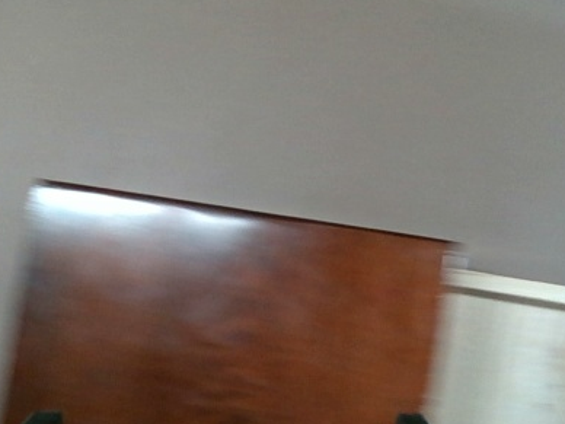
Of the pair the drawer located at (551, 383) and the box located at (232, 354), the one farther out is the drawer.
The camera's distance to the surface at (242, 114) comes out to 56 cm.
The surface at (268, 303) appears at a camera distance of 32 cm.
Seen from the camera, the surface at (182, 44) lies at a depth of 58 cm.
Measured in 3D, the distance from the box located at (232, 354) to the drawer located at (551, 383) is 21 cm.
